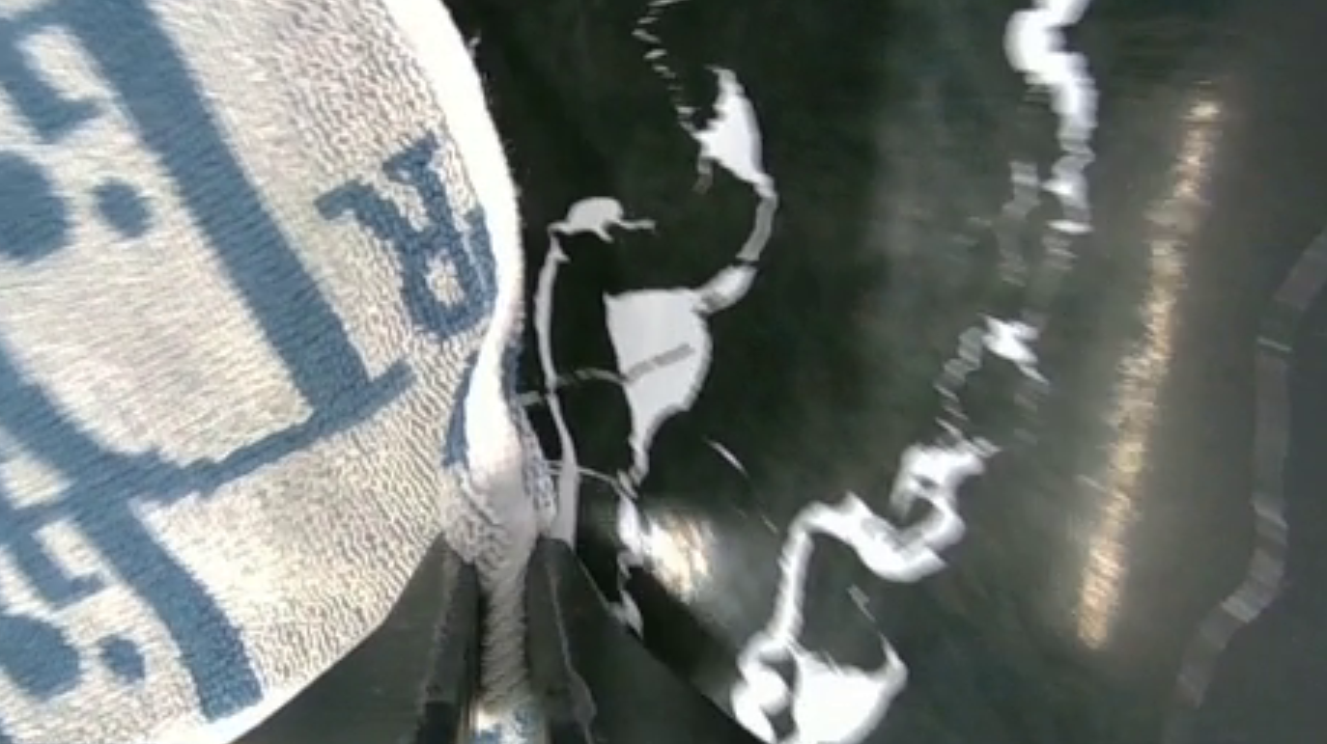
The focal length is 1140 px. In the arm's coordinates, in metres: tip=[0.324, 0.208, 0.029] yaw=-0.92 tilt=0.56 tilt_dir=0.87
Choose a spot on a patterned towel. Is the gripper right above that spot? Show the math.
Patterned towel: pixel (50, 273)
Where the gripper would land: (508, 545)
Error right in the picture ≈ -0.061 m
Error up in the picture ≈ 0.036 m
Picture right, in the arm's axes = (cos(yaw), sin(yaw)) = (cos(-0.92), sin(-0.92)) = (0.606, -0.796)
Picture up, in the arm's axes = (-sin(yaw), cos(yaw)) = (0.796, 0.606)
Move = error right × picture right + error up × picture up = -0.061 × (0.606, -0.796) + 0.036 × (0.796, 0.606) = (-0.008, 0.070) m
Goal = tip + move = (0.324, 0.208) + (-0.008, 0.070) = (0.316, 0.278) m
Length of the move = √((-0.008)² + 0.070²) = 0.070 m
Lined up (within 0.02 m)? 0.070 ≥ 0.02, so no
